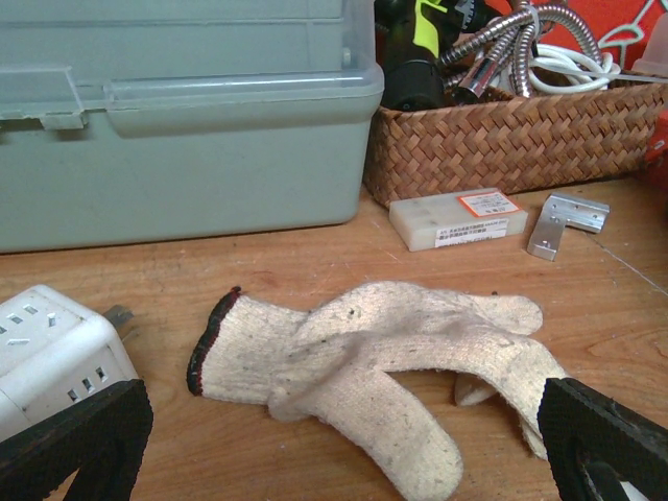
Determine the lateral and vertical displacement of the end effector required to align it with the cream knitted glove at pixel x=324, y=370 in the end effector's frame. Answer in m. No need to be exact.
0.01 metres to the left / 0.06 metres down
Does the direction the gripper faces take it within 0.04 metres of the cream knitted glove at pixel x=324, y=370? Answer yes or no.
No
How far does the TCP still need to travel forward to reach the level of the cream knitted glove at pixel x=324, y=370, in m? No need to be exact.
0.08 metres
